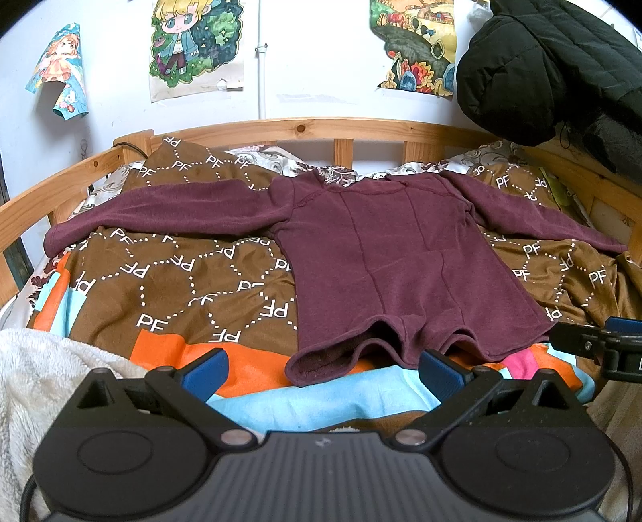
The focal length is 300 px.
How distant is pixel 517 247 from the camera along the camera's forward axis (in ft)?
1.417

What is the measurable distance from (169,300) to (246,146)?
47.1 cm

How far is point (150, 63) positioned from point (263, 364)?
0.786 meters

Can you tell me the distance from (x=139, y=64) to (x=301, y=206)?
0.619 meters

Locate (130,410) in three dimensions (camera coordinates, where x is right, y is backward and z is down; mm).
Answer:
(-51, -61, 35)

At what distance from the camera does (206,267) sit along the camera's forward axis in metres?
0.382

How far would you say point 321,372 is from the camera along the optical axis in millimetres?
237

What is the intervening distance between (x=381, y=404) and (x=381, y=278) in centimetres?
20.7

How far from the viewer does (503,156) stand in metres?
0.584

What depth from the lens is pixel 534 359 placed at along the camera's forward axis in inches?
9.32

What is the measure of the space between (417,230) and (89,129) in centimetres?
90.9

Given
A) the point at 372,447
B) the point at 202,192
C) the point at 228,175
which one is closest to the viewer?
the point at 372,447

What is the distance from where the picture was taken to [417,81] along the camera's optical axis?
0.654 m

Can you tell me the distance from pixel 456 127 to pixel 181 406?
2.785 ft

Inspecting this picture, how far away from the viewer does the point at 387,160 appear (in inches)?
28.67

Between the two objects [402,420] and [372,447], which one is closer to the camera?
[372,447]

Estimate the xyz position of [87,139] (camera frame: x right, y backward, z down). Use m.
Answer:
(-0.686, -0.586, -0.404)

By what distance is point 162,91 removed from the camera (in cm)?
57.4

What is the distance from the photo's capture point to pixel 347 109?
2.244 ft

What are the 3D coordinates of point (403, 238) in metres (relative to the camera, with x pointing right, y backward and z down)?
(0.135, -0.489, -0.068)

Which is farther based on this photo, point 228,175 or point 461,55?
point 461,55

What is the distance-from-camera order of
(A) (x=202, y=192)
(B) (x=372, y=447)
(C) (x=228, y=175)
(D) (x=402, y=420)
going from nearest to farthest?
(B) (x=372, y=447)
(D) (x=402, y=420)
(A) (x=202, y=192)
(C) (x=228, y=175)

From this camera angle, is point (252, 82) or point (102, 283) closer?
point (102, 283)
